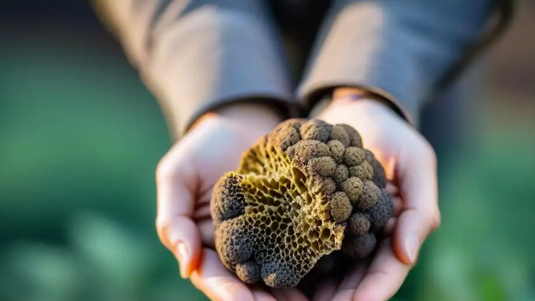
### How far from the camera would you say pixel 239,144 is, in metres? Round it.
0.54 m

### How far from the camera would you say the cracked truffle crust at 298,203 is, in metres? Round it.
0.47 m

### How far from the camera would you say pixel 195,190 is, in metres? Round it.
0.52 m

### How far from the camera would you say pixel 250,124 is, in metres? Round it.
0.56 m

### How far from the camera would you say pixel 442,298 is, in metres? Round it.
0.64 m

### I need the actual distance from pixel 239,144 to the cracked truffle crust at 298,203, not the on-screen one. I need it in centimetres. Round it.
9 cm

